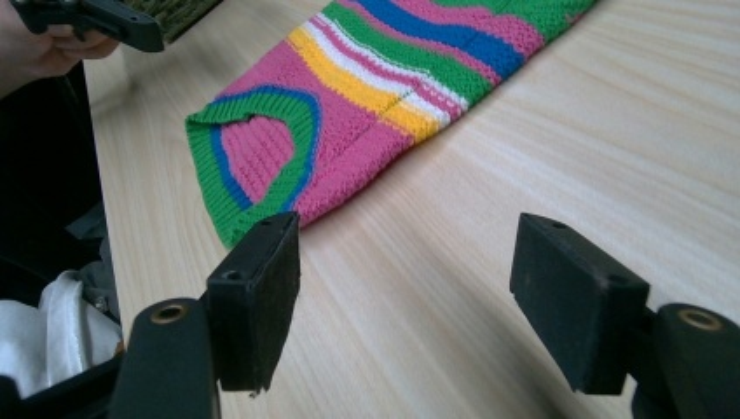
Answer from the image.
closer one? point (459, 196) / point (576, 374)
Point (576, 374), I think.
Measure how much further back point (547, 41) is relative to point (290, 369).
27 millimetres.
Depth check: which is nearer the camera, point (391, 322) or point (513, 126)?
The closer one is point (391, 322).
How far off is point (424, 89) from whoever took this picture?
I'd estimate 185 millimetres.
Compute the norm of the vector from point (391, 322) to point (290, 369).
I'd say 45 millimetres.
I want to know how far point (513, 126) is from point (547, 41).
49 millimetres
